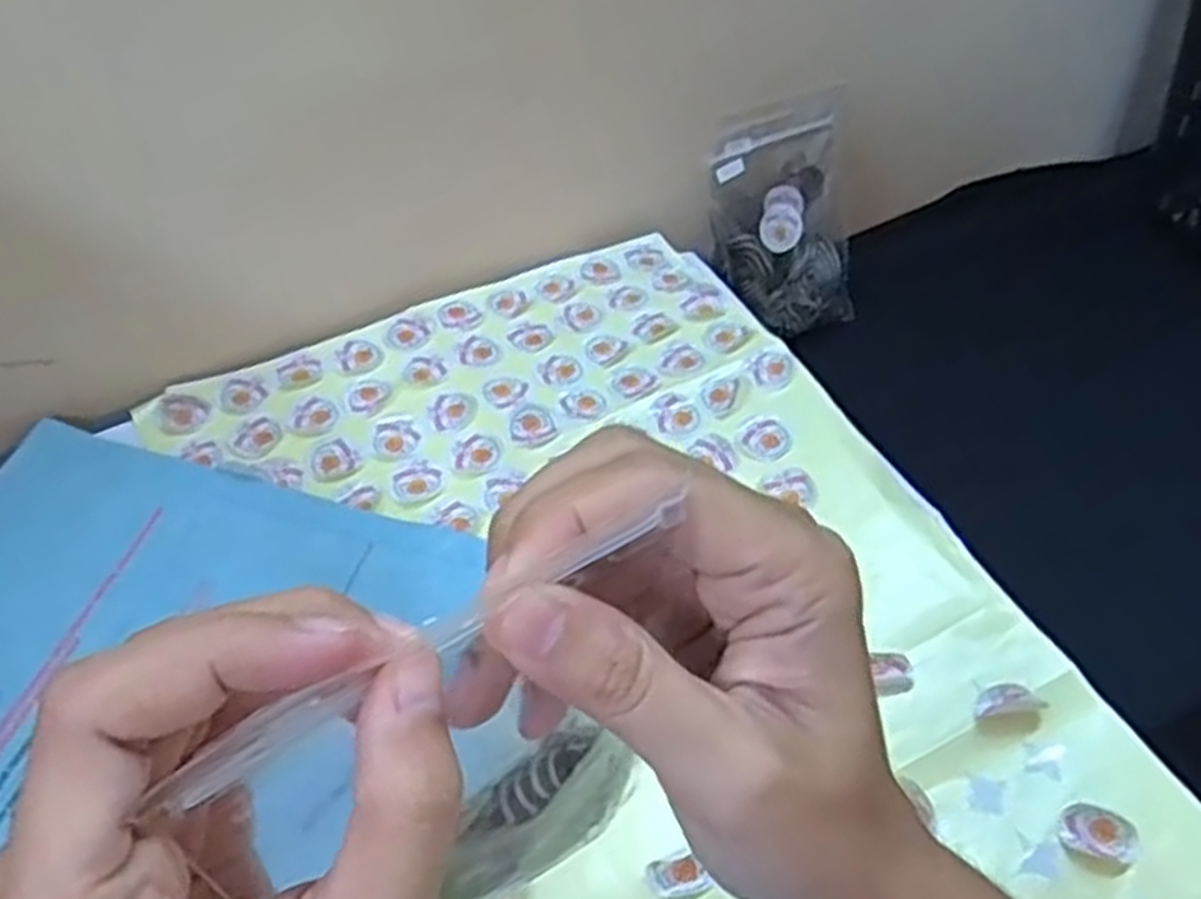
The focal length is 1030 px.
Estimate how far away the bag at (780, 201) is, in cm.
66.2
